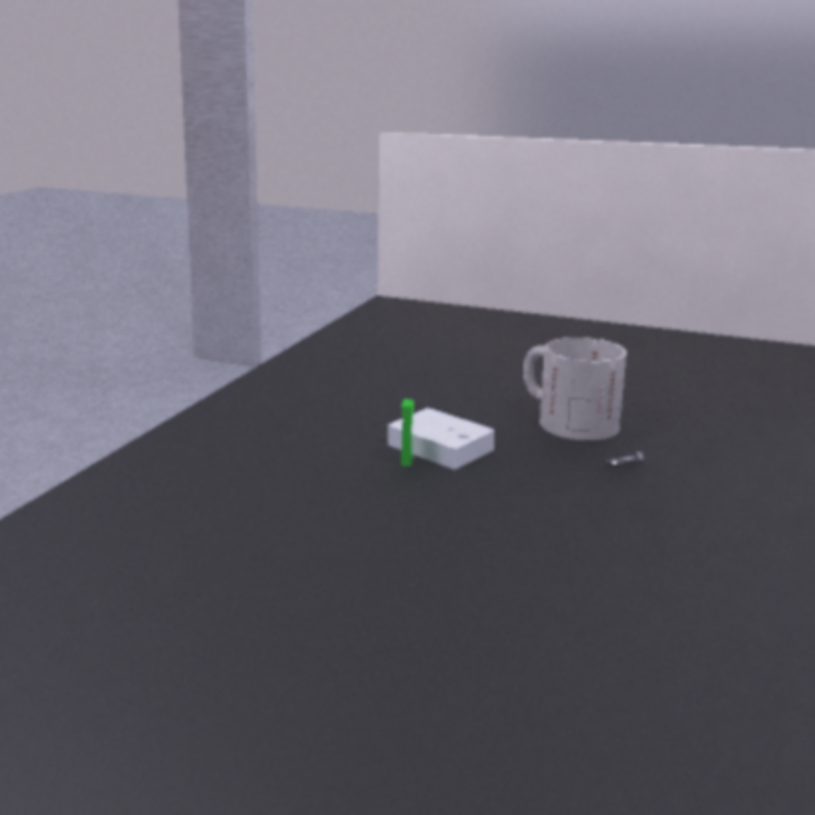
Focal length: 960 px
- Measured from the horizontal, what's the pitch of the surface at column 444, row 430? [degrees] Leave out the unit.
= 0
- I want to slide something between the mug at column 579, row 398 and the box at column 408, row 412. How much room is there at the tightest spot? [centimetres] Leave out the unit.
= 14.6
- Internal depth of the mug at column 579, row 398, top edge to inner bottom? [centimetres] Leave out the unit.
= 7.2
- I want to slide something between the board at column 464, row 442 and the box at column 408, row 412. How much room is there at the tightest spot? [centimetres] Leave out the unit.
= 1.0
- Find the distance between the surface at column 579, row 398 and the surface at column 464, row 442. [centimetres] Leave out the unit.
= 12.3
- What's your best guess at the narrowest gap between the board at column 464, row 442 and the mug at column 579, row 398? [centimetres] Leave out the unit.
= 7.2
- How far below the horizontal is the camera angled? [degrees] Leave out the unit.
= 21
